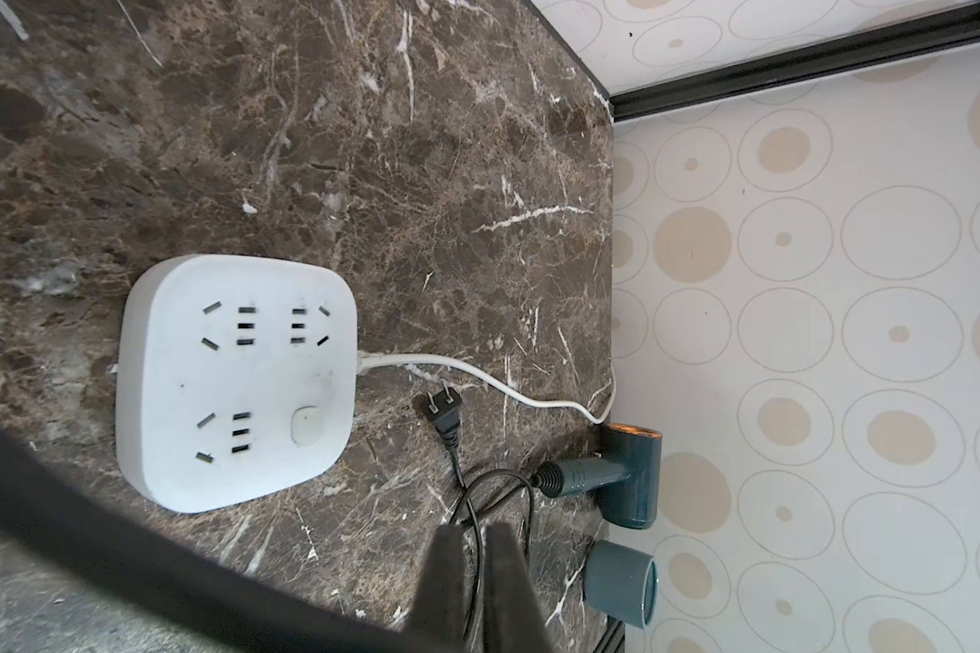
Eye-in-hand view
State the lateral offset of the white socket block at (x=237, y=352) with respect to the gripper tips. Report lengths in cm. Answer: left: 9.6 cm
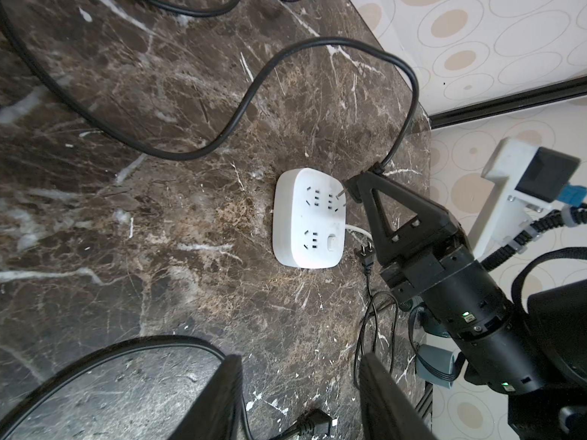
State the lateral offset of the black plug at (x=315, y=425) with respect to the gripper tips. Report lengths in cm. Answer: right: 2.0 cm
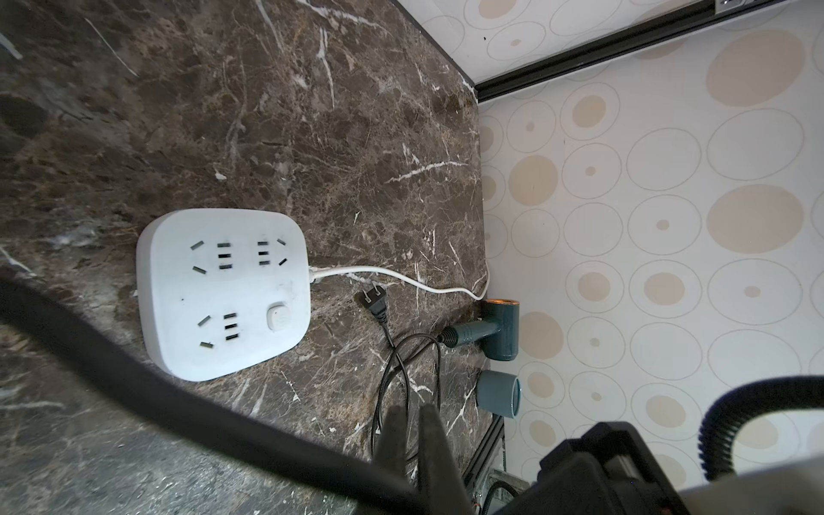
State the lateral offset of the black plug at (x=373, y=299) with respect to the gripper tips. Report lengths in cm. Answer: left: 3.8 cm
